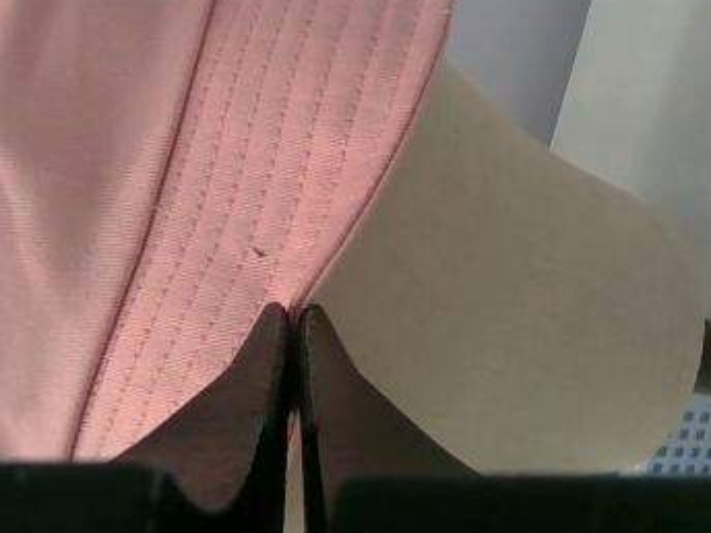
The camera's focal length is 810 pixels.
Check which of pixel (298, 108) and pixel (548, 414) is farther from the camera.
pixel (548, 414)
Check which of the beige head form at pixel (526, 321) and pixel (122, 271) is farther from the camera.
the beige head form at pixel (526, 321)
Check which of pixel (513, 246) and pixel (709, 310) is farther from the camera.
pixel (709, 310)
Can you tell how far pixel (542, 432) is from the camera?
21.6 cm
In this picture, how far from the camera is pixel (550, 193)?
20.9 cm
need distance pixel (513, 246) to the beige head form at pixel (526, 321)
1.9 cm
